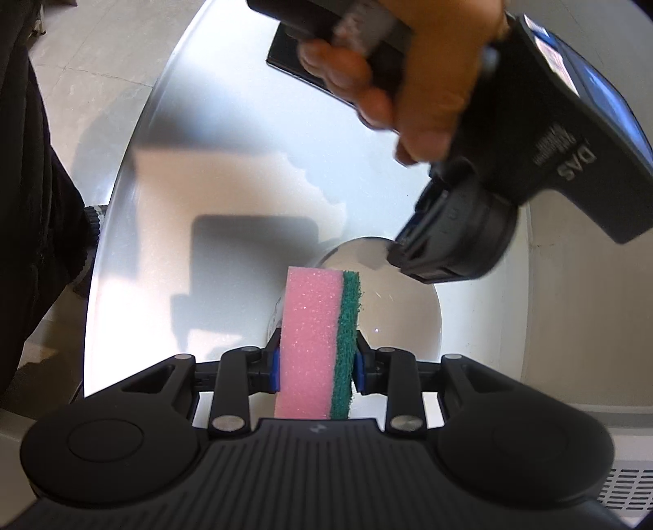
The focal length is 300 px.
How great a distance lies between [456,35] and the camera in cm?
6.4

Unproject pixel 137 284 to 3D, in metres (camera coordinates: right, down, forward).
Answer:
(-0.144, 0.018, 0.211)

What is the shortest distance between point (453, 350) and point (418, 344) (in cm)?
21.6

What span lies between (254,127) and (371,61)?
20.5 cm

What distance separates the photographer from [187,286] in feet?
0.764

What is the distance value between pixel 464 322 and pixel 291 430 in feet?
1.421

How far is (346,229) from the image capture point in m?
0.319

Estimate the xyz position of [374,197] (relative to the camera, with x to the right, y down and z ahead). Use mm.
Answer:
(62, -75, 342)

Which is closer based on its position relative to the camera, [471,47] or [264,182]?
[471,47]

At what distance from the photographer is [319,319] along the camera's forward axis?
0.364 feet

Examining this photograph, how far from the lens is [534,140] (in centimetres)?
6.7

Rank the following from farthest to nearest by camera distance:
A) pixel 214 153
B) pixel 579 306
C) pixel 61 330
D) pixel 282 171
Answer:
pixel 61 330 > pixel 579 306 > pixel 282 171 > pixel 214 153

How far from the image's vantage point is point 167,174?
0.227 m

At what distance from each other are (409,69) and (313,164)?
0.744 ft

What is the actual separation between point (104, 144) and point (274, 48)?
3.193ft

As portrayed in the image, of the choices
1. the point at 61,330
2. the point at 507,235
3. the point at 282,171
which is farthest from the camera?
the point at 61,330

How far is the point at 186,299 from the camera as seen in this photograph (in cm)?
23.1

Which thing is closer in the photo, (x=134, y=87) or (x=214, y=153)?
(x=214, y=153)

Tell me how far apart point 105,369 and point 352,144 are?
33.6cm

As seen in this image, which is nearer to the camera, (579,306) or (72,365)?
(579,306)

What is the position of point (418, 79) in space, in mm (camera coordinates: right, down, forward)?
(31, -58, 81)

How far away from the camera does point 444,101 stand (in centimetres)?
8.3

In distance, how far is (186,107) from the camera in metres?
0.236
